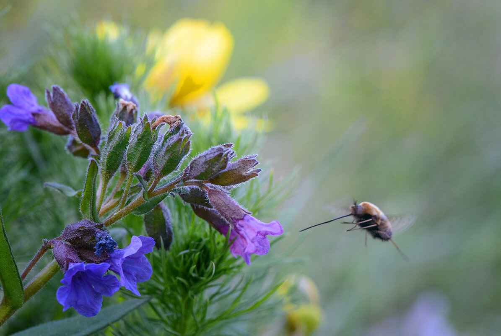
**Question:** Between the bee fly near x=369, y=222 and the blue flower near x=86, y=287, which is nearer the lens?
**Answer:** the blue flower

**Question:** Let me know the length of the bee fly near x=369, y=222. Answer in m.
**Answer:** around 0.025 m

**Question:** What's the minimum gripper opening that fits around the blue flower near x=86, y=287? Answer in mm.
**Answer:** around 10 mm

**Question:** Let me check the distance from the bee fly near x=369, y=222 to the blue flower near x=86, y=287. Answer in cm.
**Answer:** around 6.8 cm

